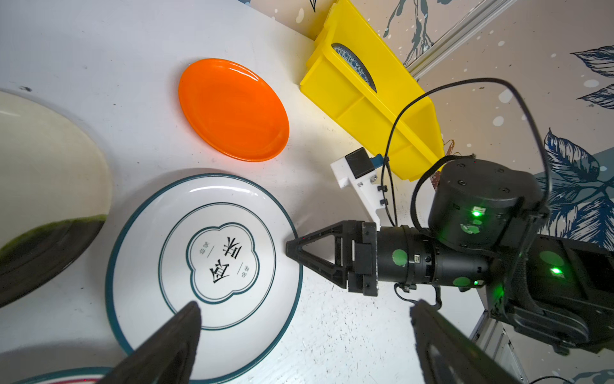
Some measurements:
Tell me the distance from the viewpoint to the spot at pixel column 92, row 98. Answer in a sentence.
Seen from the camera, the spot at pixel column 92, row 98 lies at a depth of 8.3 in.
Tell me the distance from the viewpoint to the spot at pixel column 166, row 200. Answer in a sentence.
Seen from the camera, the spot at pixel column 166, row 200 lies at a depth of 8.3 in.
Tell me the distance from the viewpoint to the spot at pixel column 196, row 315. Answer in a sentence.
Seen from the camera, the spot at pixel column 196, row 315 lies at a depth of 3.6 in.
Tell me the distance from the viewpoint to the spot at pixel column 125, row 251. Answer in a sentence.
Seen from the camera, the spot at pixel column 125, row 251 lies at a depth of 7.0 in.
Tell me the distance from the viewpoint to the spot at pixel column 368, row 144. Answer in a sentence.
Seen from the camera, the spot at pixel column 368, row 144 lies at a depth of 18.9 in.
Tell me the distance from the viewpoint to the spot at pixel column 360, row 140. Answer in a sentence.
Seen from the camera, the spot at pixel column 360, row 140 lies at a depth of 18.7 in.
